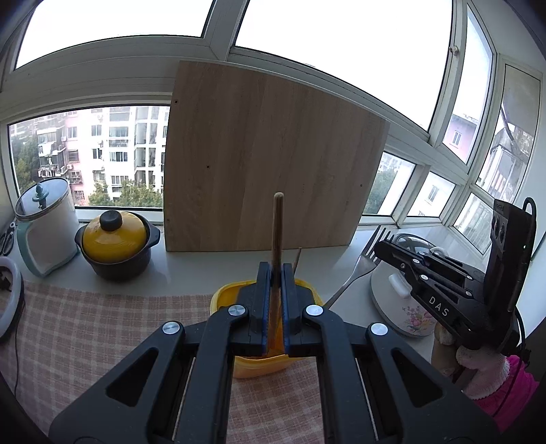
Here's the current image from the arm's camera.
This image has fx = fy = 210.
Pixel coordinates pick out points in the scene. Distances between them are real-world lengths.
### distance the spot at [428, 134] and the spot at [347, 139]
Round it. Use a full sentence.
The Euclidean distance from the spot at [428, 134] to the spot at [347, 139] measures 22 inches.

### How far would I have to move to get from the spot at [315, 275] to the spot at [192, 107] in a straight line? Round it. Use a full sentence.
The spot at [315, 275] and the spot at [192, 107] are 19 inches apart.

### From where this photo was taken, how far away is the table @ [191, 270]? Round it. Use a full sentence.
The camera sees the table @ [191, 270] at a depth of 17 inches.

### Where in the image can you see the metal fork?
[358, 270]

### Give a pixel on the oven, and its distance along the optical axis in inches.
I don't see an oven.

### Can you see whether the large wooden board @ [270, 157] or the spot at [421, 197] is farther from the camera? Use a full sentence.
Out of the large wooden board @ [270, 157] and the spot at [421, 197], the one further from the camera is the spot at [421, 197].

